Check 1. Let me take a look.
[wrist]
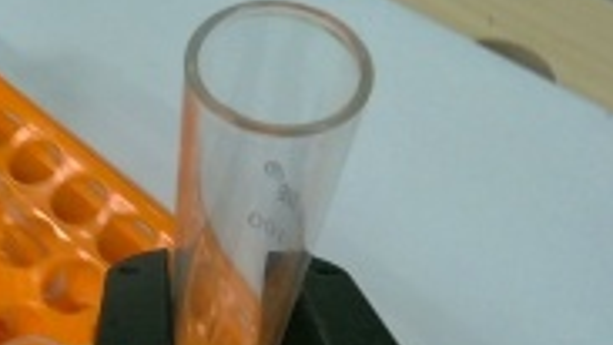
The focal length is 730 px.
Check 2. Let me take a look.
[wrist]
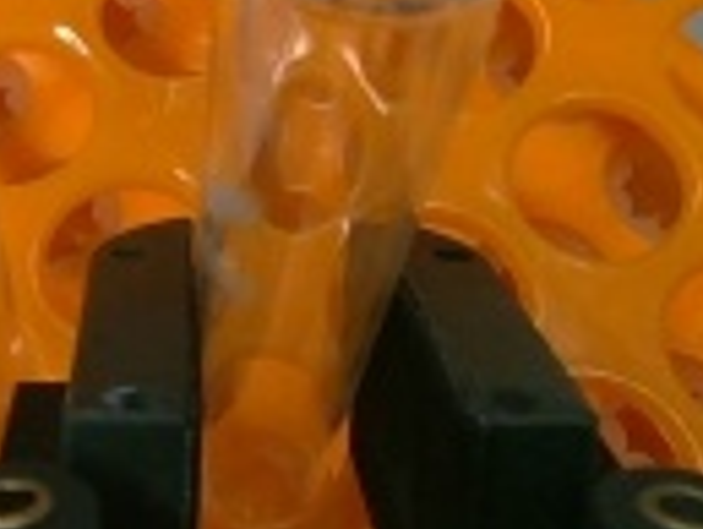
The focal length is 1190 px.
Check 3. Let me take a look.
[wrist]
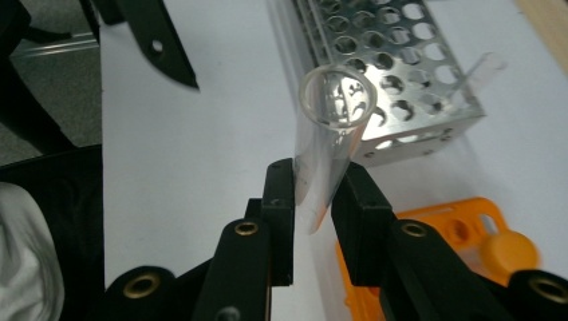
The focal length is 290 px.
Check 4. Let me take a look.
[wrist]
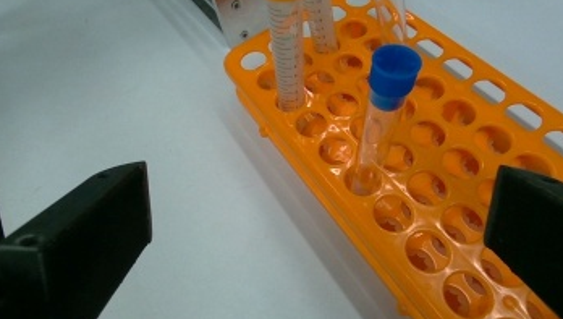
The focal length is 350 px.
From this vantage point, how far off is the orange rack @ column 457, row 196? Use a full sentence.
The estimated depth of the orange rack @ column 457, row 196 from the camera is 0.169 m.
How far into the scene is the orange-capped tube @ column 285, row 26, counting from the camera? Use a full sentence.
Seen from the camera, the orange-capped tube @ column 285, row 26 lies at a depth of 0.161 m.
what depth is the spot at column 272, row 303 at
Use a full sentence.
In camera coordinates, the spot at column 272, row 303 has a depth of 0.205 m.
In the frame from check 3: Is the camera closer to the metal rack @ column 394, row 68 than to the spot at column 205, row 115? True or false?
True.
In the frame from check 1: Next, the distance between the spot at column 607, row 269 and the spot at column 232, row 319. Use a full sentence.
The distance from the spot at column 607, row 269 to the spot at column 232, row 319 is 0.244 m.
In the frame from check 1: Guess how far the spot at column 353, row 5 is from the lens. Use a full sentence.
From where the picture was taken, the spot at column 353, row 5 is about 0.373 m away.
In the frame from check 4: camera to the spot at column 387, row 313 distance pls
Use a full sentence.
From where the picture was taken, the spot at column 387, row 313 is about 0.193 m away.
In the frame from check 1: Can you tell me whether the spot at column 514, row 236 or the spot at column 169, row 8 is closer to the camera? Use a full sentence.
In the comparison between the spot at column 514, row 236 and the spot at column 169, row 8, the closer to the camera is the spot at column 514, row 236.
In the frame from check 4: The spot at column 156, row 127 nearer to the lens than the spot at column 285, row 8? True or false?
False.
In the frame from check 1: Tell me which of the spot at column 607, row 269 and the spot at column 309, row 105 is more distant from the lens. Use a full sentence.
Measured from the camera, the farther of the spot at column 607, row 269 and the spot at column 309, row 105 is the spot at column 607, row 269.
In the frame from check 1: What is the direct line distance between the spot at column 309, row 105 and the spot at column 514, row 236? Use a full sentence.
The segment joining the spot at column 309, row 105 and the spot at column 514, row 236 has a length of 0.240 m.
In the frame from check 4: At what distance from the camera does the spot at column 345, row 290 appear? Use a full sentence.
The z-distance from the camera to the spot at column 345, row 290 is 0.202 m.
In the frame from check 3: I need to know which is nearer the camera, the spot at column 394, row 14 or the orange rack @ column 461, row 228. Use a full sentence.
The spot at column 394, row 14 and the orange rack @ column 461, row 228 differ in depth, and the closer of them is the orange rack @ column 461, row 228.
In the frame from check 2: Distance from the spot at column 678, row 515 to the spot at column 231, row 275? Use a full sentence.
The straight-line distance between the spot at column 231, row 275 and the spot at column 678, row 515 is 0.030 m.
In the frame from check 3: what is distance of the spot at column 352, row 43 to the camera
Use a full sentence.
The distance from the camera to the spot at column 352, row 43 is 0.245 m.
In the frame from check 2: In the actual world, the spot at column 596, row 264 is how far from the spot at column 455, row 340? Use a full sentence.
The 3D distance between the spot at column 596, row 264 and the spot at column 455, row 340 comes to 0.049 m.
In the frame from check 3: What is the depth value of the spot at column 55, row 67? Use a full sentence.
From where the picture was taken, the spot at column 55, row 67 is about 1.144 m away.
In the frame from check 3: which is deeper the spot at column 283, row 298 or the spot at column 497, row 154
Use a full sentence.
Of the spot at column 283, row 298 and the spot at column 497, row 154, the one with the larger depth is the spot at column 497, row 154.
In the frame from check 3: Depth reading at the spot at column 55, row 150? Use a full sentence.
From the lens, the spot at column 55, row 150 is about 0.516 m away.
